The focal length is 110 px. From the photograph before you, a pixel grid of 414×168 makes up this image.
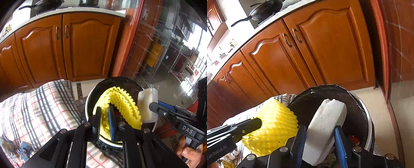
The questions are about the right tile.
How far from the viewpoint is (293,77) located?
822 mm

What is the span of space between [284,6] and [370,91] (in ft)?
3.493

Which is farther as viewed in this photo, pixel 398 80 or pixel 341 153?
pixel 398 80

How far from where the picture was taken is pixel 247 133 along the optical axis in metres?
0.139

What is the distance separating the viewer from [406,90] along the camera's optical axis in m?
0.307

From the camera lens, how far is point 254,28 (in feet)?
2.923

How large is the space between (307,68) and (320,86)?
53.6cm

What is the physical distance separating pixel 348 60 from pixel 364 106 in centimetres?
55.7

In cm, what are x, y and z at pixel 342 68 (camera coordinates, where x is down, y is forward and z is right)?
(-10.7, 70.6, 20.9)

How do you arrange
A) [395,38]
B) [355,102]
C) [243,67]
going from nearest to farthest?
[355,102] → [395,38] → [243,67]

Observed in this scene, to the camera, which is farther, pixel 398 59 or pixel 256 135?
pixel 398 59

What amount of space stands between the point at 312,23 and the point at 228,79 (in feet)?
3.288

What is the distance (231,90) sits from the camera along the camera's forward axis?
1.071 metres

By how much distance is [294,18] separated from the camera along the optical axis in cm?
55.2

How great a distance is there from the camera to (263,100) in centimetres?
107.1

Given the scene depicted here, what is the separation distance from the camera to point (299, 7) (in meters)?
0.499

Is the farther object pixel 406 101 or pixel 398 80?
pixel 398 80

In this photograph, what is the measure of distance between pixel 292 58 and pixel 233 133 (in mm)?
643

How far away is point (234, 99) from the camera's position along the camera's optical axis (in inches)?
46.35

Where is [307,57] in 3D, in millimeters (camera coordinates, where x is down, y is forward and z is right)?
(-171, 700, -17)

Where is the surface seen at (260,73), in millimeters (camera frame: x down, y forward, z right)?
(-96, 843, -407)

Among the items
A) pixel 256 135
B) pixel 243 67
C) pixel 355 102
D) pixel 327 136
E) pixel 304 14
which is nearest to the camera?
pixel 327 136

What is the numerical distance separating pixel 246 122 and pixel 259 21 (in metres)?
0.941
